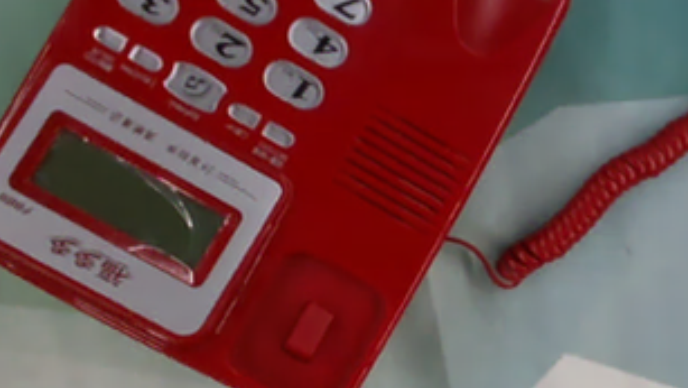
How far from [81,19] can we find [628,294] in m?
0.25

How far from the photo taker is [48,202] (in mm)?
382

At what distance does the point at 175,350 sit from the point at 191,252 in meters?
0.04

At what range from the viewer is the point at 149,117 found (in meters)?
0.38

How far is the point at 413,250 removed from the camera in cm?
38.9

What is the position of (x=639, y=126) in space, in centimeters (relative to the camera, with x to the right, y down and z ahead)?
(12.6, -2.9, 42.3)

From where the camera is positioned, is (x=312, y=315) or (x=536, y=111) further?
(x=536, y=111)

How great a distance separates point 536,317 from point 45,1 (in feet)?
0.79

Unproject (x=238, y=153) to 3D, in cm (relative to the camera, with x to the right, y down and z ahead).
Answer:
(-3.9, -1.5, 38.5)

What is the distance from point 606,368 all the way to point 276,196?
16.6 centimetres

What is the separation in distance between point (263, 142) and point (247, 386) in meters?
0.09

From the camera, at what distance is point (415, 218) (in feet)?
1.28

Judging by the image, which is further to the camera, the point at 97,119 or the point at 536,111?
the point at 536,111

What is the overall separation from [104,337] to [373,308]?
0.416ft

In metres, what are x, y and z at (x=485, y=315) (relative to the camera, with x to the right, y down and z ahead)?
(0.061, 0.052, 0.434)

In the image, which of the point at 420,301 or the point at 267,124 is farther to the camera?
the point at 420,301

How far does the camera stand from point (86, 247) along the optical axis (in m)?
0.38

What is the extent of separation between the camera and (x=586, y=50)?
42.2cm

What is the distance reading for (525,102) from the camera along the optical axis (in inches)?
16.72

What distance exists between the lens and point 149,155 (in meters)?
0.38

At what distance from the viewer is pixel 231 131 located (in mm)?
384
